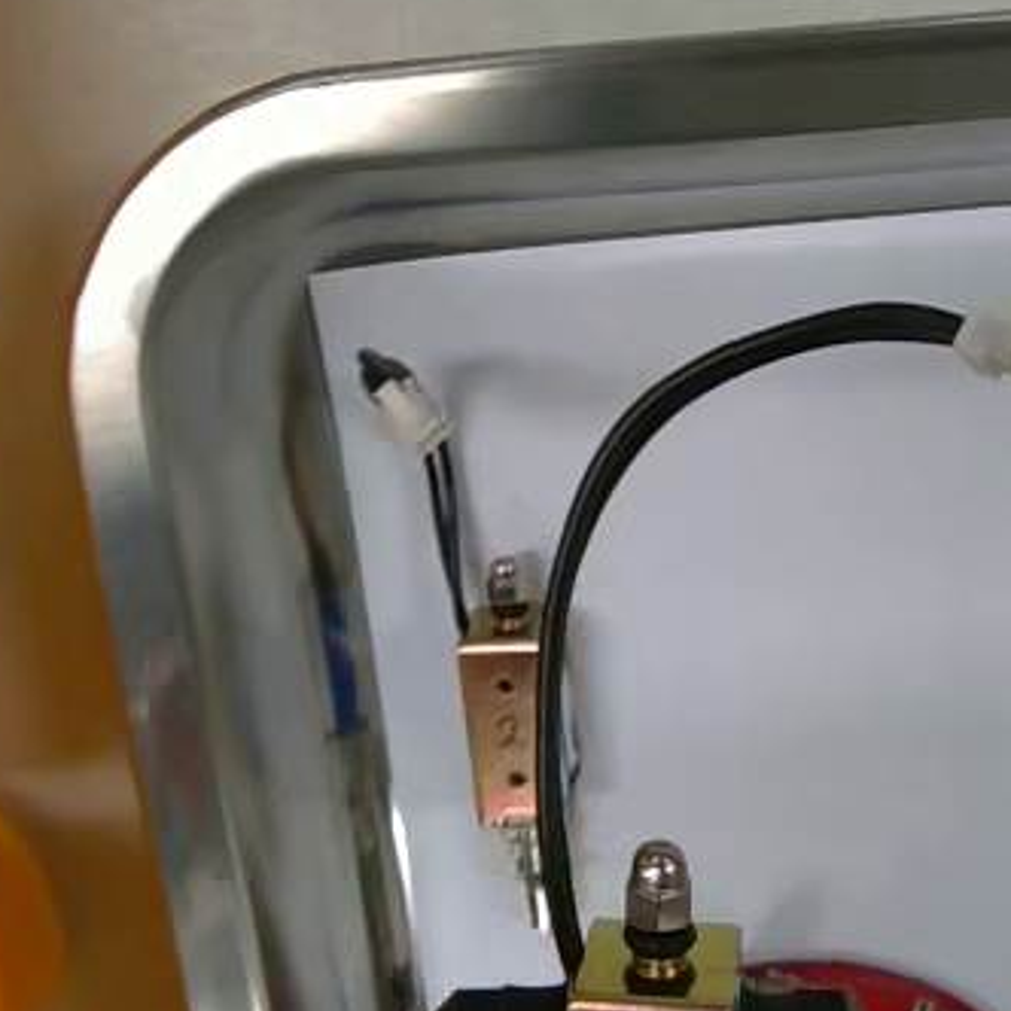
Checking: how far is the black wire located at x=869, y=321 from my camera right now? About 17.8 cm.
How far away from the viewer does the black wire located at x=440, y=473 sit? The camera is 17.9 cm from the black wire located at x=440, y=473.
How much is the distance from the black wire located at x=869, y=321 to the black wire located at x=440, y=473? Somewhere around 6.8 cm.
